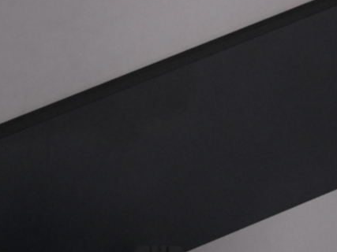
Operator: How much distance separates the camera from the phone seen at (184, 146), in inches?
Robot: Approximately 5.9 in.
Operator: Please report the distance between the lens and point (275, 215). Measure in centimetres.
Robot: Approximately 18.3 cm.
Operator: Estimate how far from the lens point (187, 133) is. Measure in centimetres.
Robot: Approximately 14.7 cm.
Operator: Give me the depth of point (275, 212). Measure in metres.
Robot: Approximately 0.170 m.
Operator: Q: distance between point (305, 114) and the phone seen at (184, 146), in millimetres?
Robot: Approximately 43 mm.
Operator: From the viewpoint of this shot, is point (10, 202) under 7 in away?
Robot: Yes.
